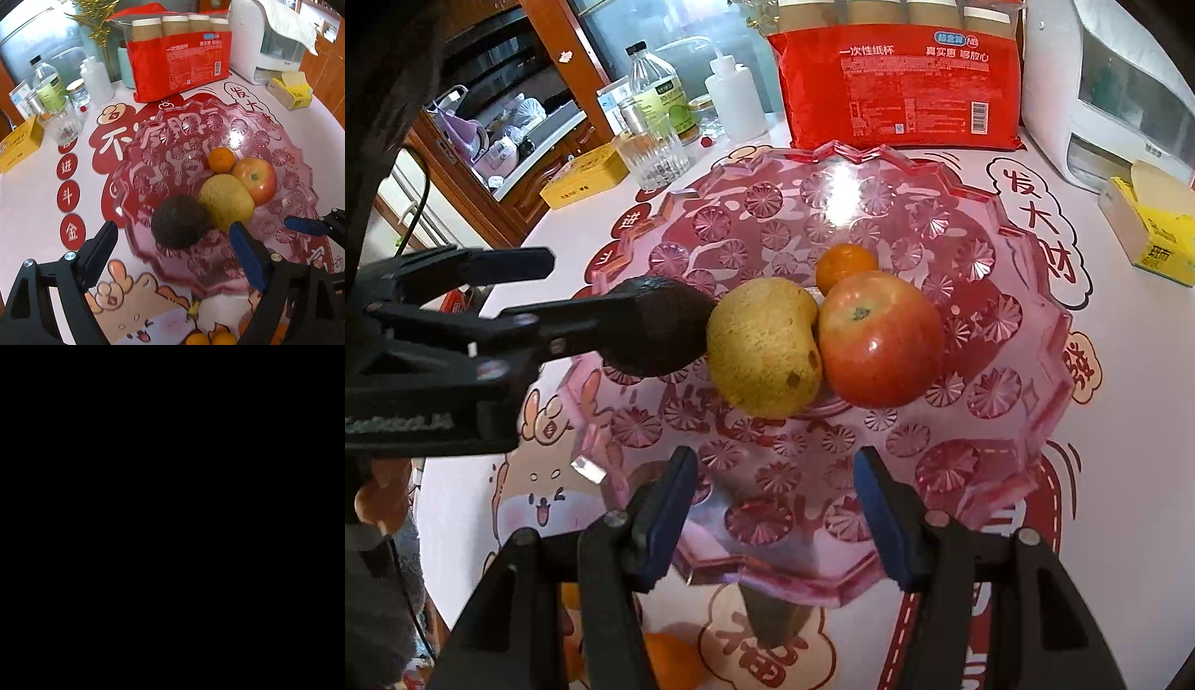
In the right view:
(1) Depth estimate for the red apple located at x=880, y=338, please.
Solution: 13.9cm.
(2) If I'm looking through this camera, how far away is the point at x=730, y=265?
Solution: 25.1cm.
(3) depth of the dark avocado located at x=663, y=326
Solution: 16.1cm.
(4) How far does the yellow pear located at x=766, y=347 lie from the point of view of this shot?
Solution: 14.4cm.
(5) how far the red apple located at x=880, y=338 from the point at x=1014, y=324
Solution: 7.6cm.
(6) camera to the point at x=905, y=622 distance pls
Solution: 11.8cm.
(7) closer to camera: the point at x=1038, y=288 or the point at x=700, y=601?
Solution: The point at x=1038, y=288.
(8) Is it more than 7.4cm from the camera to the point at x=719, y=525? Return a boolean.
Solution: True
